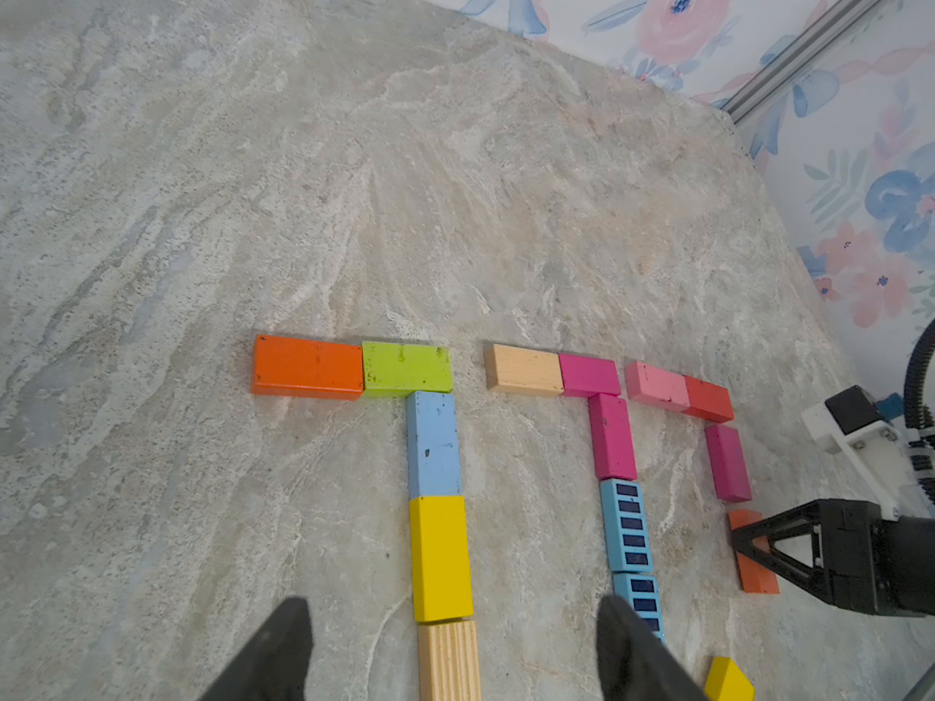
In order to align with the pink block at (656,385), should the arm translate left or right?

right

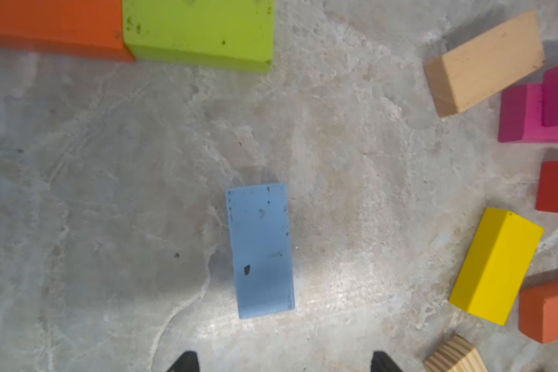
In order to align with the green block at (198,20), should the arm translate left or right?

left

